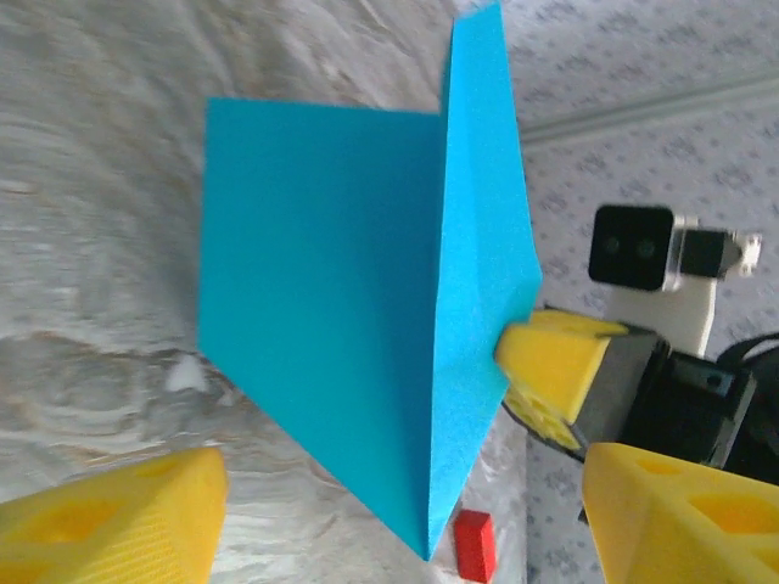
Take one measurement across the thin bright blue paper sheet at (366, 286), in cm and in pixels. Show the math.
Actual size ≈ 17.2 cm
Opposite edges: (339, 107), (405, 542)
Apparent size = √((405 − 339)² + (542 − 107)²) = 440 px
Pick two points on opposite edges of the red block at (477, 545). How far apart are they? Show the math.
Actual size ≈ 4.0 cm
Opposite edges: (456, 547), (495, 544)
Apparent size = √((495 − 456)² + (547 − 544)²) = 39 px
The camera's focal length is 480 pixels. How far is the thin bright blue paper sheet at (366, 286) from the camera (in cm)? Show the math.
Depth = focal length × actual size / apparent size = 480 × 17.2 / 440 = 18.8 cm
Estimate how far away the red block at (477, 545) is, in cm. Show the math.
Depth = focal length × actual size / apparent size = 480 × 4.0 / 39 = 49.2 cm
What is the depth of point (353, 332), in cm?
17.6
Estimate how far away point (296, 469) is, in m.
0.288
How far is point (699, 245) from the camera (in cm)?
21.6
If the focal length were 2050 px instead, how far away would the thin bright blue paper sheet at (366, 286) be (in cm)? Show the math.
Depth = focal length × actual size / apparent size = 2050 × 17.2 / 440 = 80.1 cm
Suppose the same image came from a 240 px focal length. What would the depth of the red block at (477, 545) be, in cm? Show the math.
Depth = focal length × actual size / apparent size = 240 × 4.0 / 39 = 24.6 cm
